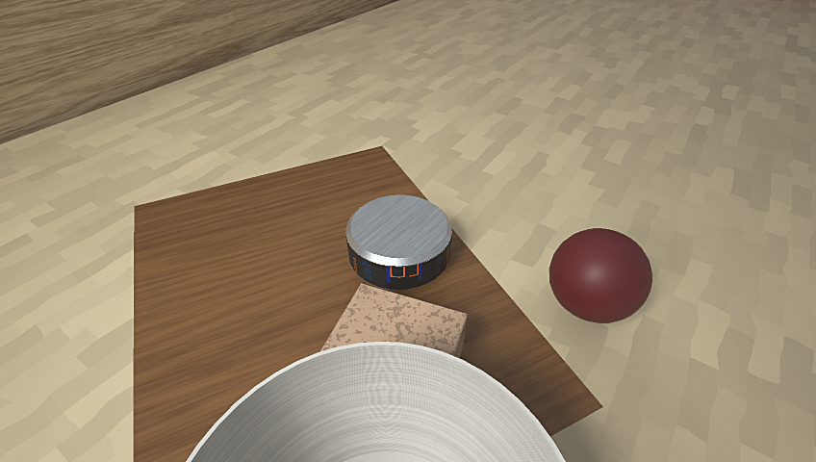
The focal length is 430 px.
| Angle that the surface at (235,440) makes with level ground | 87° |
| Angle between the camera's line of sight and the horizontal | 42° |
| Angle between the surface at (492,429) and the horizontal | 84° |
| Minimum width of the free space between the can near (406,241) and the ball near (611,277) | 0.08 metres |
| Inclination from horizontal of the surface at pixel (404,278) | 90° |
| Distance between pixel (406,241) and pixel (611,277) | 0.14 metres |
